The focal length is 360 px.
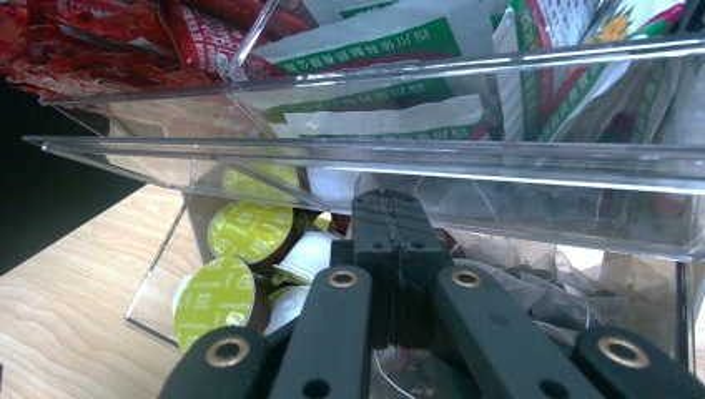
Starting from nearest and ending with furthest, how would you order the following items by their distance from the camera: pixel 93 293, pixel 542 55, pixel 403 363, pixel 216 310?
pixel 542 55 → pixel 403 363 → pixel 216 310 → pixel 93 293

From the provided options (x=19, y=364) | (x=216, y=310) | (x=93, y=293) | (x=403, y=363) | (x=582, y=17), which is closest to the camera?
(x=582, y=17)

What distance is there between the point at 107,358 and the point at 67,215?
34.1cm

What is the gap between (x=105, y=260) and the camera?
1.394 feet

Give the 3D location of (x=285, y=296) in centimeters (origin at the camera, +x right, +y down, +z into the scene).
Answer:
(-3.8, 5.5, 20.3)

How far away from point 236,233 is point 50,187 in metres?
0.470

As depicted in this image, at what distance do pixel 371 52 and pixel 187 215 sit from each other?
190 mm

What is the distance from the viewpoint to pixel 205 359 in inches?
2.09

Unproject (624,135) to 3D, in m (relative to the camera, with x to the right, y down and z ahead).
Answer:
(0.080, -0.019, 0.105)

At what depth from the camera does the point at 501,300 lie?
0.063 m

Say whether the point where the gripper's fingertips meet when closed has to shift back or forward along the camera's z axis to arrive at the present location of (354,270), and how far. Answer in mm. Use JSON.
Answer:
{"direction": "back", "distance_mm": 39}

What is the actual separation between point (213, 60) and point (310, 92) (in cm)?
3.2

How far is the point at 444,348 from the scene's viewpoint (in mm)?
70

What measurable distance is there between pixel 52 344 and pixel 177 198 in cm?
23.6

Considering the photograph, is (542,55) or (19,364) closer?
(542,55)

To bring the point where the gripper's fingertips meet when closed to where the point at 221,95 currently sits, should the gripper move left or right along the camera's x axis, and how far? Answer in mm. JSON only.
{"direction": "left", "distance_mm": 48}

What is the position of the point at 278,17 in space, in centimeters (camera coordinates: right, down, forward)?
(-2.5, -6.3, 12.5)

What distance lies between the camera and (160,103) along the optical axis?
0.416 ft

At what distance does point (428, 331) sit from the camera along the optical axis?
0.259 feet

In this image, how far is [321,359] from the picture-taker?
0.051 m

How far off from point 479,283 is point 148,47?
12.4 cm

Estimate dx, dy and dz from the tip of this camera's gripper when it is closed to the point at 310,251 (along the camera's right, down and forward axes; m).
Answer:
(-0.032, 0.022, 0.085)

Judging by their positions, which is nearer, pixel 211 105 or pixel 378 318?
pixel 378 318

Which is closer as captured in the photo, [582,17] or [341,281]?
[341,281]

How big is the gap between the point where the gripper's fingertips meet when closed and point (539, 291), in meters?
0.100

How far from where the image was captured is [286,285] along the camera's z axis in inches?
8.95

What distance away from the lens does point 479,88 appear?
0.284 ft
